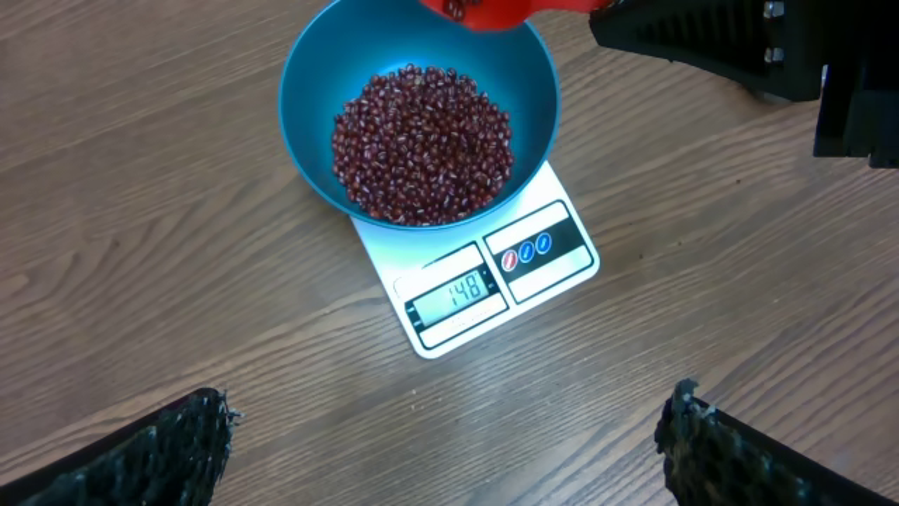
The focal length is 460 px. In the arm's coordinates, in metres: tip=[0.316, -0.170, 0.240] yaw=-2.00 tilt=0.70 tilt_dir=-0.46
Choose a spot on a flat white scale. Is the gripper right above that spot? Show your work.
Flat white scale: at (489, 286)
Where the gripper would land: (439, 382)
Error right in the image ≈ 0.035 m
Error up in the image ≈ 0.069 m
Image right, in the arm's axes = (cos(yaw), sin(yaw)) = (cos(-2.00), sin(-2.00)) = (-0.416, -0.909)
Image up, in the arm's axes = (-sin(yaw), cos(yaw)) = (0.909, -0.416)
Move = error right × image right + error up × image up = 0.035 × (-0.416, -0.909) + 0.069 × (0.909, -0.416) = (0.048, -0.061) m
Goal = tip + move = (0.316, -0.170) + (0.048, -0.061) = (0.364, -0.231) m
Distance to move = √(0.048² + (-0.061)²) = 0.078 m
Lined up (within 0.02 m)? 0.078 ≥ 0.02, so no
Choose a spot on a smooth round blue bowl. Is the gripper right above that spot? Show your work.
Smooth round blue bowl: at (304, 85)
Where the gripper would land: (439, 382)
Error right in the image ≈ -0.091 m
Error up in the image ≈ 0.184 m
Image right, in the arm's axes = (cos(yaw), sin(yaw)) = (cos(-2.00), sin(-2.00)) = (-0.416, -0.909)
Image up, in the arm's axes = (-sin(yaw), cos(yaw)) = (0.909, -0.416)
Move = error right × image right + error up × image up = -0.091 × (-0.416, -0.909) + 0.184 × (0.909, -0.416) = (0.205, 0.006) m
Goal = tip + move = (0.316, -0.170) + (0.205, 0.006) = (0.521, -0.164) m
Distance to move = √(0.205² + 0.006²) = 0.205 m
Lined up (within 0.02 m)? 0.205 ≥ 0.02, so no
